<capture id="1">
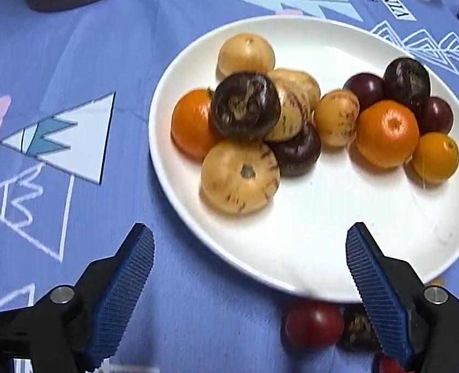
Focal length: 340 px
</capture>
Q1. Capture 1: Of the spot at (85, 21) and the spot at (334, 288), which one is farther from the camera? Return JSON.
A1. {"answer": "spot at (85, 21)"}

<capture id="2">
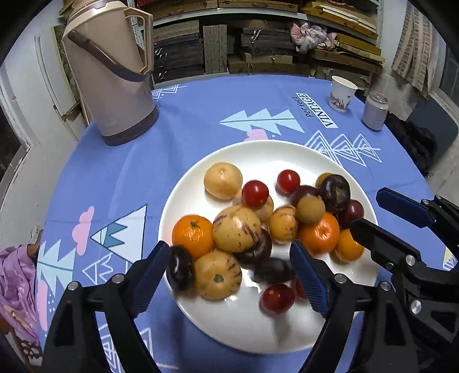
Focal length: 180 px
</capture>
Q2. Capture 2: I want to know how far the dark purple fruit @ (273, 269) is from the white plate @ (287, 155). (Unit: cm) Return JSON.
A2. {"answer_cm": 16.3}

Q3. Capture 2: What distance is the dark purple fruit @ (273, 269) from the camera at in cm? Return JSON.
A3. {"answer_cm": 14.4}

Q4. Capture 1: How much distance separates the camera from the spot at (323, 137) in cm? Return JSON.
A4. {"answer_cm": 22.5}

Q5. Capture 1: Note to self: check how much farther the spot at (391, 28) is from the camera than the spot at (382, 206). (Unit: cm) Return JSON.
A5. {"answer_cm": 13.6}

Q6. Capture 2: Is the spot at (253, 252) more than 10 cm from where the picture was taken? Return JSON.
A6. {"answer": true}

